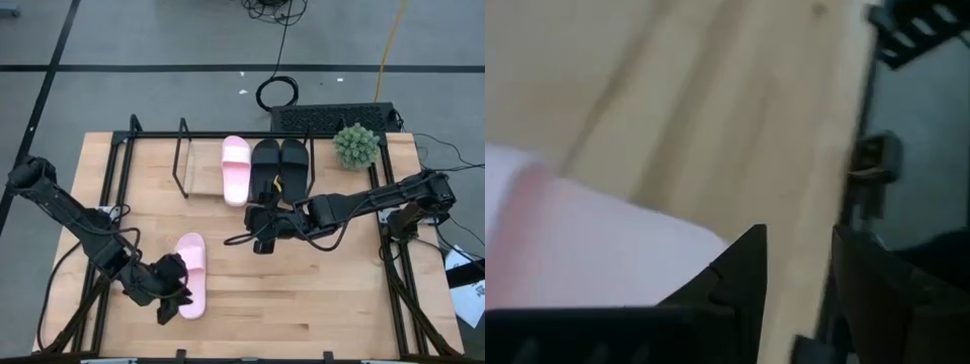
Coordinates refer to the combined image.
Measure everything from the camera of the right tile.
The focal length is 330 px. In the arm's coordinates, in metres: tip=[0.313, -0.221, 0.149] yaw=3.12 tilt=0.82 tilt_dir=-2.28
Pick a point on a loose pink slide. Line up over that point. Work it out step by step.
Loose pink slide: pixel (650, 237)
Going straight down, the gripper lands at: (680, 255)
Gap right in the image ≈ -0.019 m
Gap up in the image ≈ 0.010 m
Image right, in the arm's axes = (cos(yaw), sin(yaw)) = (cos(3.12), sin(3.12)) = (-1.000, 0.022)
Image up, in the arm's axes = (-sin(yaw), cos(yaw)) = (-0.022, -1.000)
Move = gap right × image right + gap up × image up = -0.019 × (-1.000, 0.022) + 0.010 × (-0.022, -1.000) = (0.019, -0.010) m
New position = tip + move = (0.313, -0.221) + (0.019, -0.010) = (0.332, -0.231) m
Length of the move = √(0.019² + (-0.010)²) = 0.021 m
Already lined up (within 0.02 m)? 0.021 ≥ 0.02, so no
